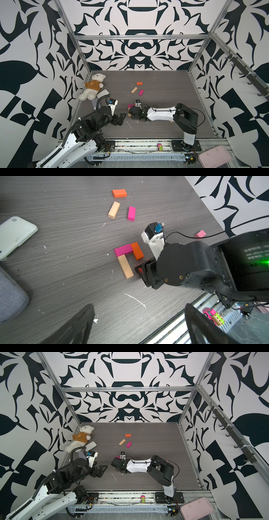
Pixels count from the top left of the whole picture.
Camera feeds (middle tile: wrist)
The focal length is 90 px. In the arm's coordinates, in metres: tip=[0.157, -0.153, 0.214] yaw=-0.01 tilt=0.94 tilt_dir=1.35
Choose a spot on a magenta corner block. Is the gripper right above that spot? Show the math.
Magenta corner block: at (123, 249)
Where the gripper would land: (117, 306)
Error right in the picture ~ 0.004 m
Error up in the picture ~ 0.166 m
Picture right, in the arm's axes = (cos(yaw), sin(yaw)) = (cos(-0.01), sin(-0.01)) = (1.000, -0.010)
Picture up, in the arm's axes = (-sin(yaw), cos(yaw)) = (0.010, 1.000)
Move = error right * picture right + error up * picture up = 0.004 * (1.000, -0.010) + 0.166 * (0.010, 1.000) = (0.006, 0.166) m
Target = tip + move = (0.157, -0.153) + (0.006, 0.166) = (0.163, 0.013) m
Distance to move = sqrt(0.006**2 + 0.166**2) = 0.166 m
Lined up (within 0.02 m)? 0.166 >= 0.02, so no
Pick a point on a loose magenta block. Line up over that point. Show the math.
Loose magenta block: at (131, 213)
Where the gripper would land: (117, 306)
Error right in the picture ~ 0.026 m
Error up in the picture ~ 0.329 m
Picture right, in the arm's axes = (cos(yaw), sin(yaw)) = (cos(-0.01), sin(-0.01)) = (1.000, -0.010)
Picture up, in the arm's axes = (-sin(yaw), cos(yaw)) = (0.010, 1.000)
Move = error right * picture right + error up * picture up = 0.026 * (1.000, -0.010) + 0.329 * (0.010, 1.000) = (0.029, 0.329) m
Target = tip + move = (0.157, -0.153) + (0.029, 0.329) = (0.186, 0.176) m
Distance to move = sqrt(0.029**2 + 0.329**2) = 0.330 m
Lined up to begin with (within 0.02 m)? 0.330 >= 0.02, so no
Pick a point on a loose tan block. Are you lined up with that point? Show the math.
Loose tan block: at (114, 210)
Where the gripper would land: (117, 306)
Error right in the picture ~ -0.046 m
Error up in the picture ~ 0.325 m
Picture right, in the arm's axes = (cos(yaw), sin(yaw)) = (cos(-0.01), sin(-0.01)) = (1.000, -0.010)
Picture up, in the arm's axes = (-sin(yaw), cos(yaw)) = (0.010, 1.000)
Move = error right * picture right + error up * picture up = -0.046 * (1.000, -0.010) + 0.325 * (0.010, 1.000) = (-0.043, 0.325) m
Target = tip + move = (0.157, -0.153) + (-0.043, 0.325) = (0.114, 0.172) m
Distance to move = sqrt((-0.043)**2 + 0.325**2) = 0.328 m
Lined up (within 0.02 m)? 0.328 >= 0.02, so no
